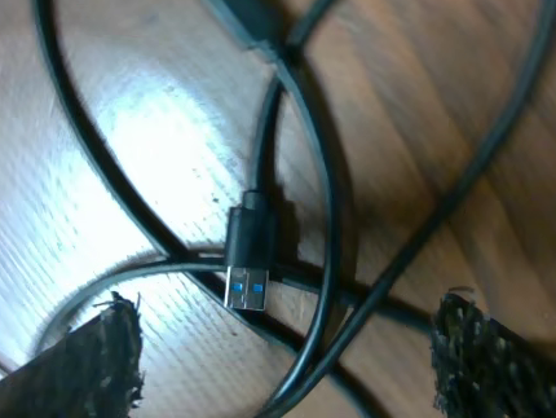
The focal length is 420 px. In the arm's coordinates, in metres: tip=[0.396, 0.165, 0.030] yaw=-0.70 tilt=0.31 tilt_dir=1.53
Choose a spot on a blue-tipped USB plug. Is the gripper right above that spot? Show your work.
Blue-tipped USB plug: at (248, 267)
Spot straight below the gripper: (302, 274)
Gap right in the image ≈ -0.015 m
Gap up in the image ≈ 0.004 m
Image right, in the arm's axes = (cos(yaw), sin(yaw)) = (cos(-0.70), sin(-0.70)) = (0.765, -0.644)
Image up, in the arm's axes = (-sin(yaw), cos(yaw)) = (0.644, 0.765)
Move = gap right × image right + gap up × image up = -0.015 × (0.765, -0.644) + 0.004 × (0.644, 0.765) = (-0.009, 0.013) m
Target = tip + move = (0.396, 0.165) + (-0.009, 0.013) = (0.387, 0.178) m
Distance to move = √((-0.009)² + 0.013²) = 0.016 m
Lined up (within 0.02 m)? 0.016 < 0.02, so yes
